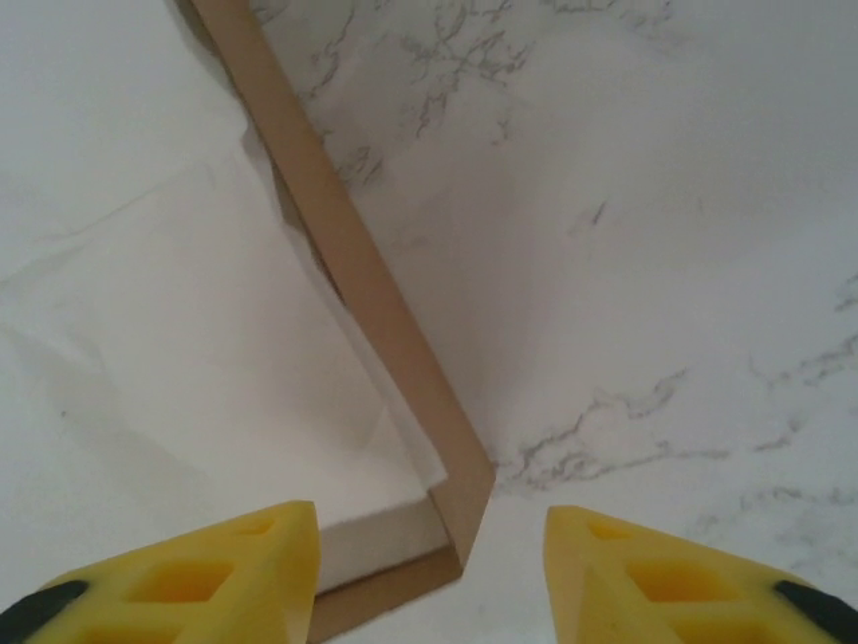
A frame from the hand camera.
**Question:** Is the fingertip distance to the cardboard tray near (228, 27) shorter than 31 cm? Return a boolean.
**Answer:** True

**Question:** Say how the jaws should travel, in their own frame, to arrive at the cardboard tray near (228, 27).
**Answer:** Left 5.0 cm, up 8.2 cm, forward 7.9 cm

